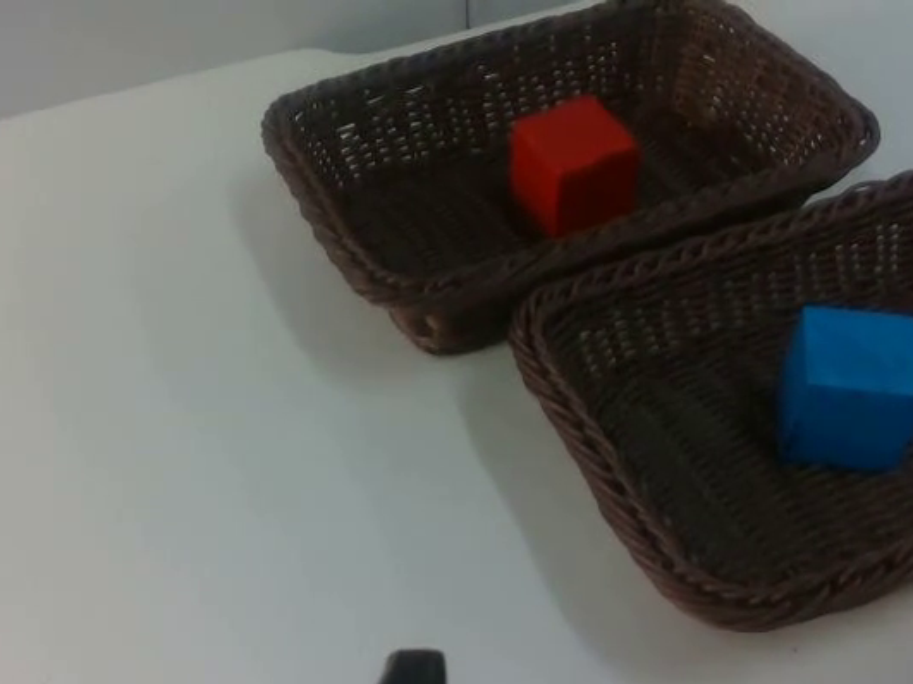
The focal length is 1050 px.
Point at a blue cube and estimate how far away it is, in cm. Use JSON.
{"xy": [851, 387], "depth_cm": 43.7}
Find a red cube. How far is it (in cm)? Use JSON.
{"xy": [575, 164], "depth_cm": 53.7}
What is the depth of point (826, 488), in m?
0.470
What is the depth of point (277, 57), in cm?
74.2
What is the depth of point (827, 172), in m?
0.528
